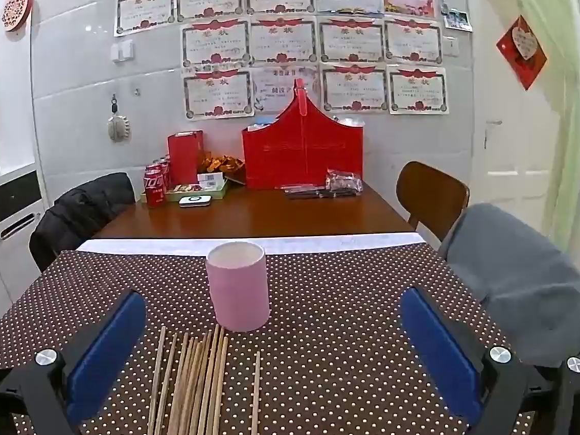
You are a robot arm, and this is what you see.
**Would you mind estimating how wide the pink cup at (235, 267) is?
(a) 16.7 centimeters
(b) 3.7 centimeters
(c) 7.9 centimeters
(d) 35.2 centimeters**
c

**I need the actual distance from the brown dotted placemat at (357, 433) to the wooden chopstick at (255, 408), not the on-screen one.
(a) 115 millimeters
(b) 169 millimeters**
a

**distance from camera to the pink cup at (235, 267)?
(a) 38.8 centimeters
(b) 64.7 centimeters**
a

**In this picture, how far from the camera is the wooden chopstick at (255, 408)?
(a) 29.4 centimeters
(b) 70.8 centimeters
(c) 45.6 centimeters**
a

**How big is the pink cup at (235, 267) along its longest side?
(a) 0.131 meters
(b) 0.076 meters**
a

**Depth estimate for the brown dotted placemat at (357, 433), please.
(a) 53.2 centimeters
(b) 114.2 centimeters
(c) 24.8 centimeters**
c

